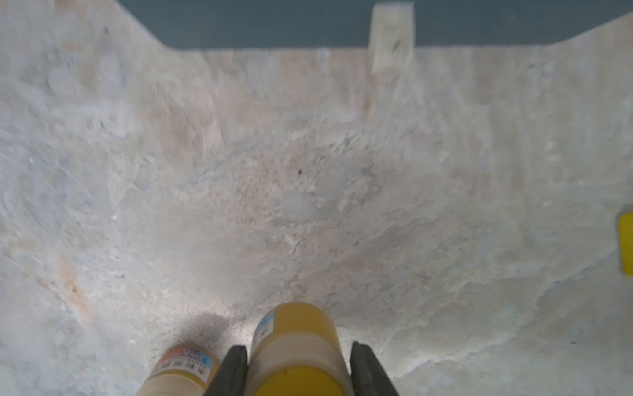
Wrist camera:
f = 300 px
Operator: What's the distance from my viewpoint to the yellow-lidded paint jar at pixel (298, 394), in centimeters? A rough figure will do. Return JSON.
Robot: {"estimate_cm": 7}
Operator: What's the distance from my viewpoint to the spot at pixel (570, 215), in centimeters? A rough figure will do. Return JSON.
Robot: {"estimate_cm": 15}
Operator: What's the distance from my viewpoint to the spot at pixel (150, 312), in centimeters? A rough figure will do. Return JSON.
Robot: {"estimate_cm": 14}
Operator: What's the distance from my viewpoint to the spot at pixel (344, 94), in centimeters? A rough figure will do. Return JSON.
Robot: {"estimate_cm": 14}
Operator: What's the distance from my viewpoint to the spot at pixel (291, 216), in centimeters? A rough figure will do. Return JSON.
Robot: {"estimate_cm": 14}
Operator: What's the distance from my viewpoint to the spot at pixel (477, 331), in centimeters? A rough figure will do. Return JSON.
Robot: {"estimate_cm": 15}
